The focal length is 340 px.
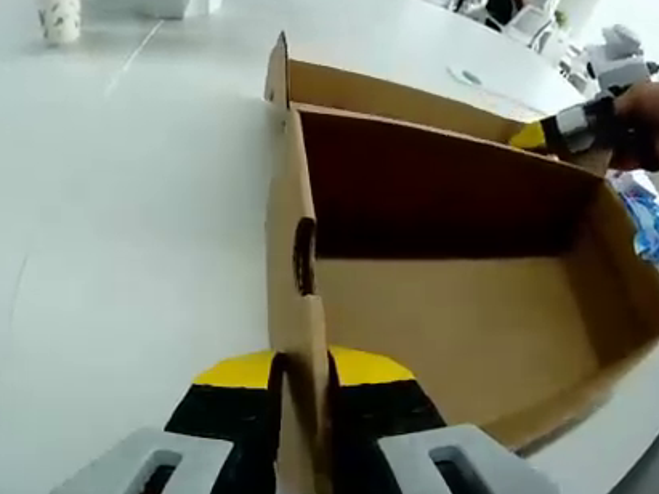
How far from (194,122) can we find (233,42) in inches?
6.92

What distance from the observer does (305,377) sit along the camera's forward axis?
0.324 feet

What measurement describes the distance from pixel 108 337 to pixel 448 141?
21.3 cm

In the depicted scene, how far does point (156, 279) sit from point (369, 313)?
4.93 inches

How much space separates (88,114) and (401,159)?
26.3cm

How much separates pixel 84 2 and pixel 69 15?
208 millimetres

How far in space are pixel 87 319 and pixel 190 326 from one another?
0.061 m

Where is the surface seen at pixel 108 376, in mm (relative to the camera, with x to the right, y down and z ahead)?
(-112, 72, 139)

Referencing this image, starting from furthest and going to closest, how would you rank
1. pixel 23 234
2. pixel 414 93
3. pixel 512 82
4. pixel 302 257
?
1. pixel 512 82
2. pixel 414 93
3. pixel 23 234
4. pixel 302 257

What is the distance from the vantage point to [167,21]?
13.72 inches

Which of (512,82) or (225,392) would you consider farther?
(512,82)

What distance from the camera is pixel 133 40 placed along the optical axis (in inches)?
11.99

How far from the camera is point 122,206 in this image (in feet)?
0.634

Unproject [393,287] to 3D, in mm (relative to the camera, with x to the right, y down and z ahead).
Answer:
(40, 26, 209)

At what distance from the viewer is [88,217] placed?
0.181m

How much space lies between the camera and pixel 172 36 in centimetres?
32.8

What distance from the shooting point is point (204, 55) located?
1.041 ft

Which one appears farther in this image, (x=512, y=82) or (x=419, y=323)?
(x=512, y=82)

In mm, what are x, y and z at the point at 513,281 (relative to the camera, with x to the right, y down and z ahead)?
(146, 31, 240)

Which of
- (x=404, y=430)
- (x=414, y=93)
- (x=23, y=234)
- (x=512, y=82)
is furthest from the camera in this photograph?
(x=512, y=82)

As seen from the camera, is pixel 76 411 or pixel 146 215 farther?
pixel 146 215

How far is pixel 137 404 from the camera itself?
137mm

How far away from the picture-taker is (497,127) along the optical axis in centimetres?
32.3
